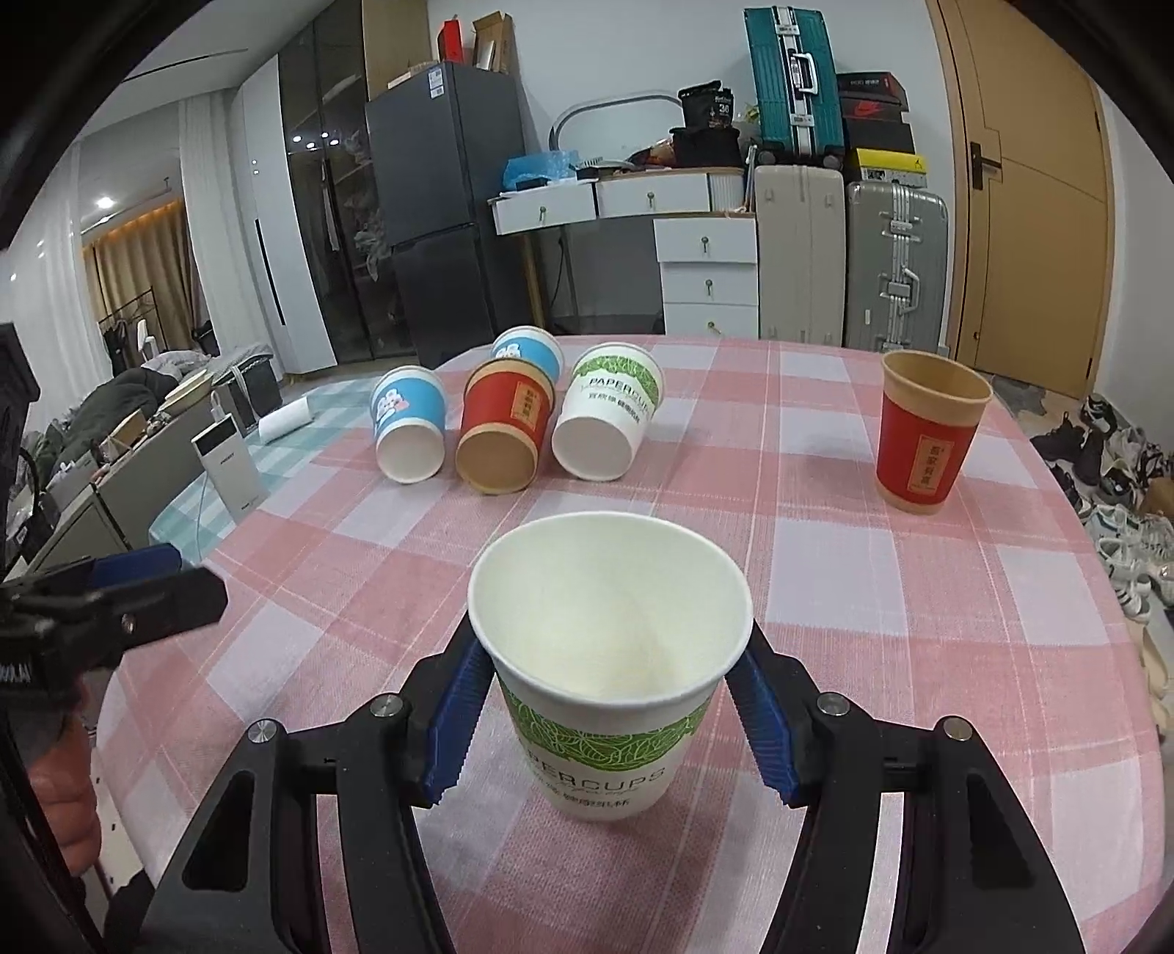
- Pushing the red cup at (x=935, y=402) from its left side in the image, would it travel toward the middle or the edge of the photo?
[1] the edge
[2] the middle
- 1
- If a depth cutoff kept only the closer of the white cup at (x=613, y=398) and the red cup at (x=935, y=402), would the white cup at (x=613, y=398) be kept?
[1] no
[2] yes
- 1
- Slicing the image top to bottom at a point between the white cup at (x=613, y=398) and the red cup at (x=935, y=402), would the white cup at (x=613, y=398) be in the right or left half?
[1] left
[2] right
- 1
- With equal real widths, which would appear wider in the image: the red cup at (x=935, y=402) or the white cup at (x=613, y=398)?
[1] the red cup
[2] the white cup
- 1
